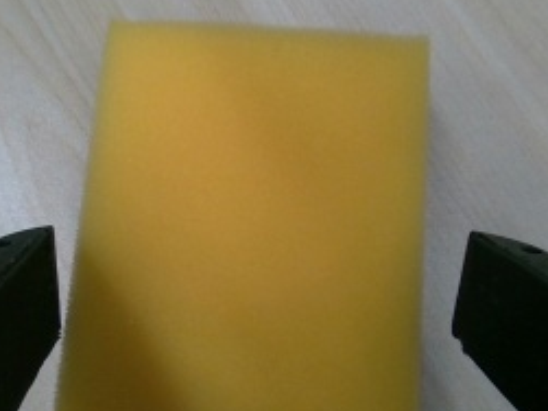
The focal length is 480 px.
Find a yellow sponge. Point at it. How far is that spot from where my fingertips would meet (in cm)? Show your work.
Where the fingertips would meet: pixel (246, 241), depth ≈ 11.2 cm
Yellow sponge: pixel (249, 248), depth ≈ 9.7 cm
Forward = object depth − fingertip depth = 9.7 − 11.2 = -1.5 cm
Right of the fingertips ≈ 0.0 cm
Down from the fingertips ≈ 0.0 cm
Total distance = √(forward² + right² + down²) = √((-1.5)² + 0.0² + 0.0²) = 1.5 cm
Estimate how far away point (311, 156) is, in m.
0.100
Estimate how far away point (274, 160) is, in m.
0.100
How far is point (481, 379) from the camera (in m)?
0.115
